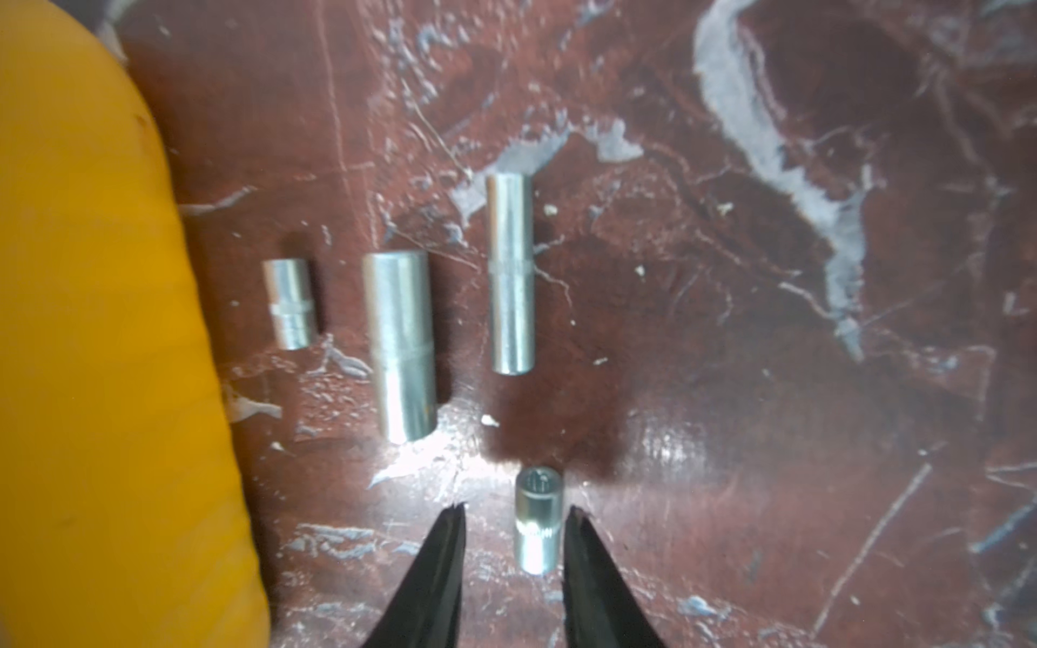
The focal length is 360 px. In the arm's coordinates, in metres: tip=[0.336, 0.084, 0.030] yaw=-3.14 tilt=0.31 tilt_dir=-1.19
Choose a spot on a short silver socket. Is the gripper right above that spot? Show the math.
Short silver socket: at (539, 521)
Where the gripper would land: (516, 503)
Gap right in the image: about 0.007 m
Gap up in the image: about -0.004 m
Image right, in the arm's axes = (cos(yaw), sin(yaw)) = (cos(-3.14), sin(-3.14)) = (-1.000, -0.002)
Image up, in the arm's axes = (-sin(yaw), cos(yaw)) = (0.002, -1.000)
Move = gap right * image right + gap up * image up = 0.007 * (-1.000, -0.002) + (-0.004) * (0.002, -1.000) = (-0.007, 0.004) m
Target = tip + move = (0.336, 0.084) + (-0.007, 0.004) = (0.329, 0.088) m
Length of the move = sqrt((-0.007)^2 + 0.004^2) = 0.008 m
Lined up (within 0.02 m)? 0.008 < 0.02, so yes
